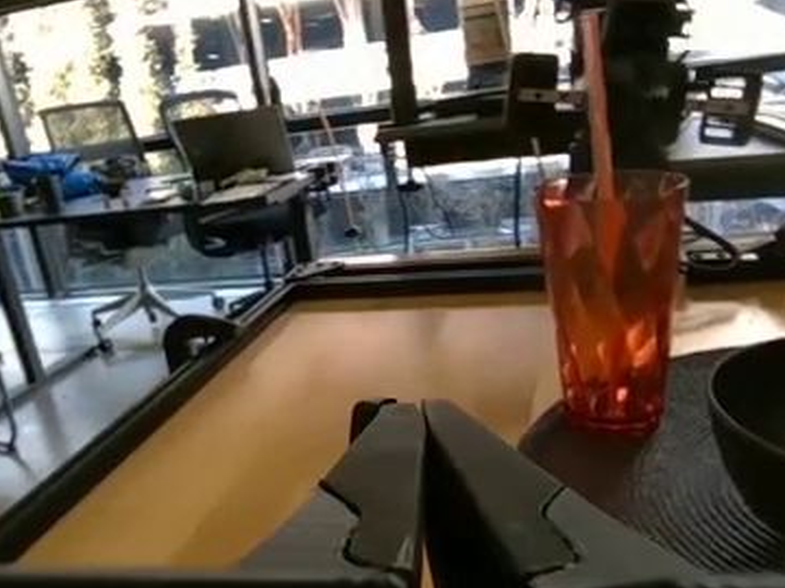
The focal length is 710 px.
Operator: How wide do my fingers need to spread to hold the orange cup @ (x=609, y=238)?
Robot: 7.3 cm
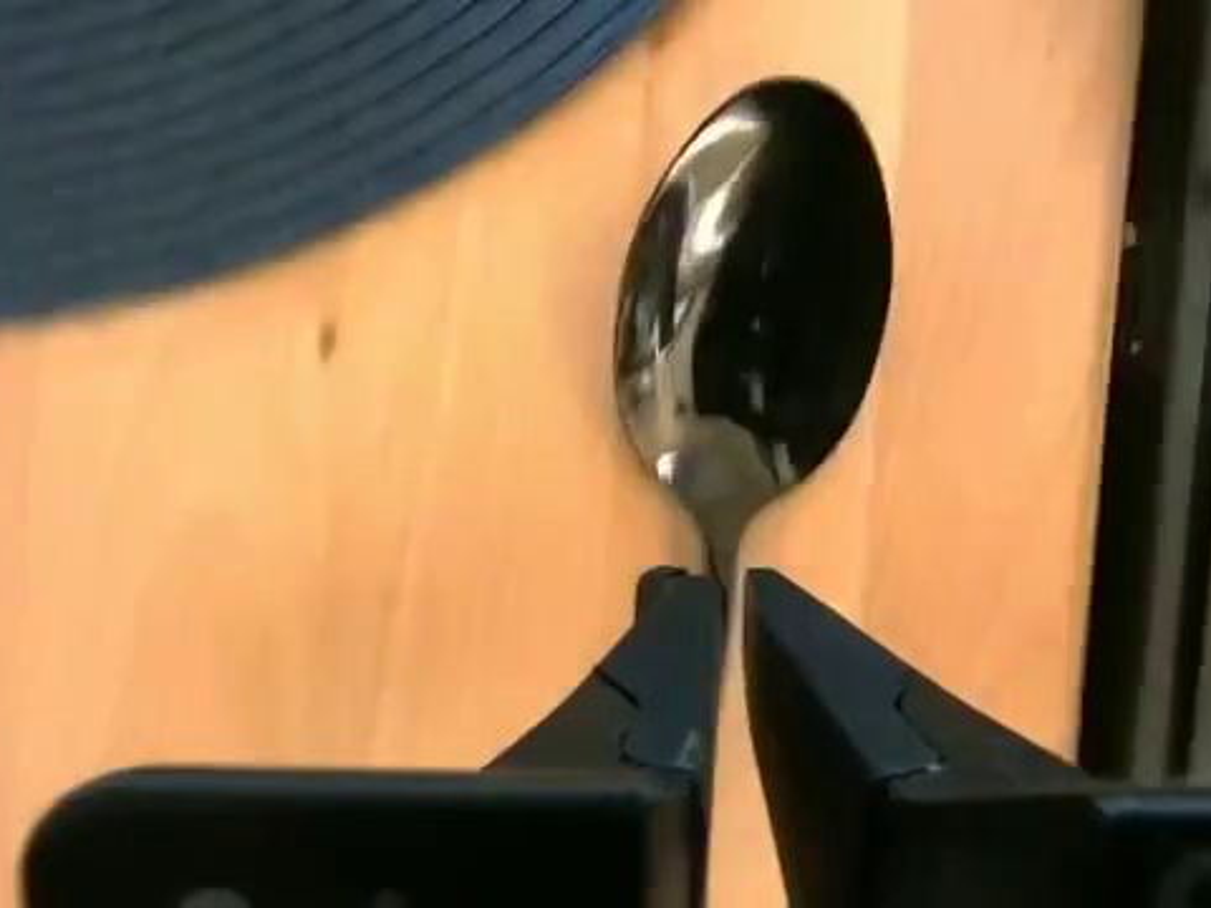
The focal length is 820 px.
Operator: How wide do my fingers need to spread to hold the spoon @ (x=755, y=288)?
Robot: 4.7 cm
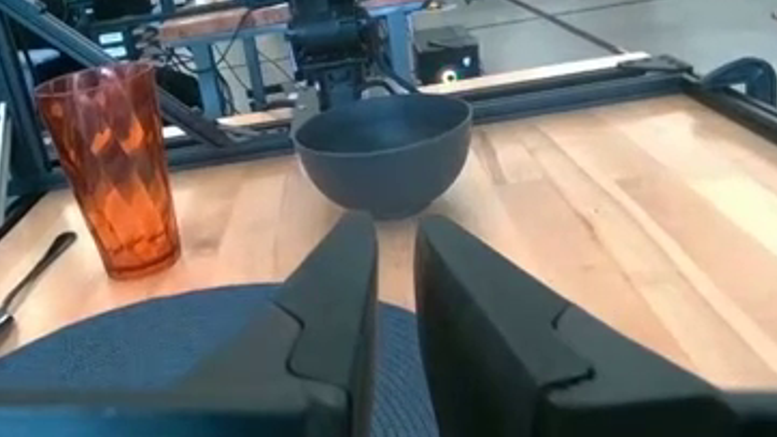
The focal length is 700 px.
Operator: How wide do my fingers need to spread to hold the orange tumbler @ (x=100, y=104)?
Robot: 7.3 cm
